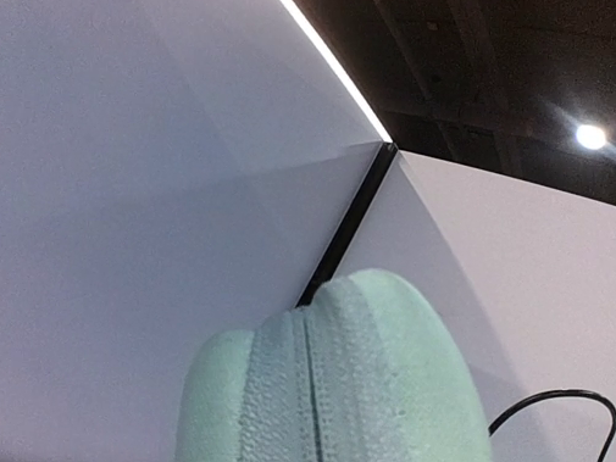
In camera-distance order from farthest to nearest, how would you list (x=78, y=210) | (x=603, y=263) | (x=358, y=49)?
(x=358, y=49)
(x=603, y=263)
(x=78, y=210)

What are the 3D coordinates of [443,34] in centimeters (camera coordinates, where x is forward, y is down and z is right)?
(322.8, -169.3, 118.1)

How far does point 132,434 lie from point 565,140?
12.611 ft

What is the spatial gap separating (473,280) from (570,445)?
14.17 inches

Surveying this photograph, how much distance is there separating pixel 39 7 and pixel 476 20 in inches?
129.13

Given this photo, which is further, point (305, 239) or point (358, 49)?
point (358, 49)

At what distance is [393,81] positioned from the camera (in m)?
4.114

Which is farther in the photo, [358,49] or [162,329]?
[358,49]

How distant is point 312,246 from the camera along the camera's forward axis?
912 millimetres

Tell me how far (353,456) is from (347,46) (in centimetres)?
445.1

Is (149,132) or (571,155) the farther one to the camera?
(571,155)

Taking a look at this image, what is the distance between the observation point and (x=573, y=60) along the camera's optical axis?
2.562 meters

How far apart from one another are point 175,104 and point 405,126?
4.377 m

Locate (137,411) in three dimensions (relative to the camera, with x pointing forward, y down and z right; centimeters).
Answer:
(67.2, 33.0, -31.0)

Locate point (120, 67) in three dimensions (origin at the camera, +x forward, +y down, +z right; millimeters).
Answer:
(517, -230, -262)

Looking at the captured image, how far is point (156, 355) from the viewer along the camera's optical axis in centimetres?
68.2

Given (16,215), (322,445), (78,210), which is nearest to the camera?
(322,445)

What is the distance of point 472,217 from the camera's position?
814 millimetres

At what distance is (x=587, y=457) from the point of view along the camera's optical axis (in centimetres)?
51.1

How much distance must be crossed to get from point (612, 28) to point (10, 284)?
10.976 ft

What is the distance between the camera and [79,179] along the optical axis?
0.516m

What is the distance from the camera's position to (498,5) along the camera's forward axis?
2.652m

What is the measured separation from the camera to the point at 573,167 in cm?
335.4
